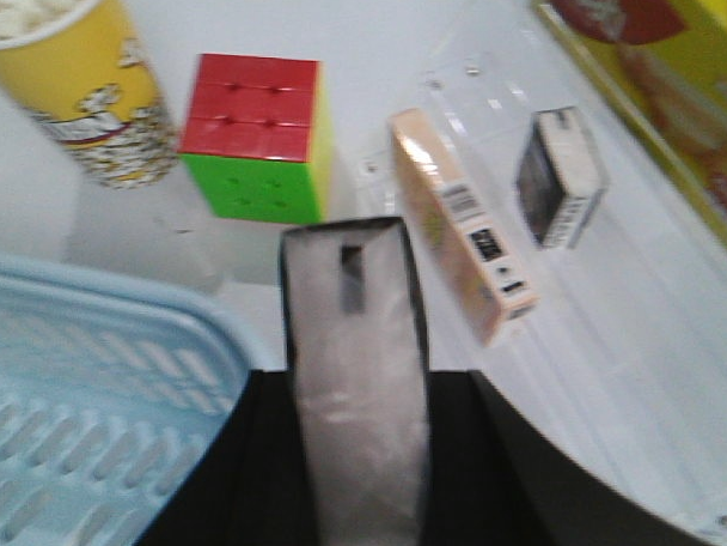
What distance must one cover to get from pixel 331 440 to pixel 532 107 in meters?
0.467

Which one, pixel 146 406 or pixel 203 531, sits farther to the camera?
pixel 146 406

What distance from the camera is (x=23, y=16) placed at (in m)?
0.327

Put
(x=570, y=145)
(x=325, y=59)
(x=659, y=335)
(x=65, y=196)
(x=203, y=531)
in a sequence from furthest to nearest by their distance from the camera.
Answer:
(x=325, y=59) > (x=65, y=196) > (x=659, y=335) > (x=570, y=145) > (x=203, y=531)

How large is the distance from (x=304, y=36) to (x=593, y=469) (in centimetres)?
43.0

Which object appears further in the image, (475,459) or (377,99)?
(377,99)

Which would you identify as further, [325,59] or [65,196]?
[325,59]

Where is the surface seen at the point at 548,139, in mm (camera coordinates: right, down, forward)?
(99, -72, 318)

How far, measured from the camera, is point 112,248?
458 mm

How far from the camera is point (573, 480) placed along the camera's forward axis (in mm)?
81

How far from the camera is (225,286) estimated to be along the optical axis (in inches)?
17.53

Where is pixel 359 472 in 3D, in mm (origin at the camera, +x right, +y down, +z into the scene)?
(-1, 29, 88)

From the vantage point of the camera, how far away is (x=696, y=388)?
413 millimetres

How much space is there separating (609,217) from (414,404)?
42.2 centimetres

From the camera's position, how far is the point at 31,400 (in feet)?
1.340

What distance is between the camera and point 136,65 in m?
0.387

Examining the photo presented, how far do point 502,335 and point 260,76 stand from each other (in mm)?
245

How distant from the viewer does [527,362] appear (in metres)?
0.421

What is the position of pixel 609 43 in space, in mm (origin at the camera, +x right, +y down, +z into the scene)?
(126, -118, 304)

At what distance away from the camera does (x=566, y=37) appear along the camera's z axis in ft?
1.096

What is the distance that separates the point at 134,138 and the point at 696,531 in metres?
0.457

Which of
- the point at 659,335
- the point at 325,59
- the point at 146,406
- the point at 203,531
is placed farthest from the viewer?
the point at 325,59

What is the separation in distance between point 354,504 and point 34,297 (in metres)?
0.218
